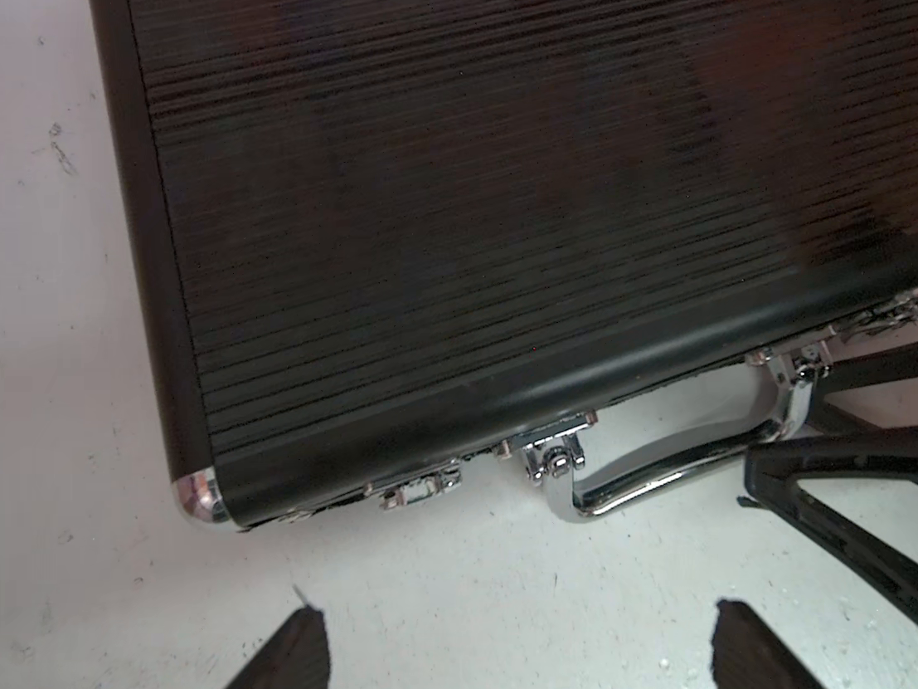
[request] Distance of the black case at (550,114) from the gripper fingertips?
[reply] roughly 5.5 in
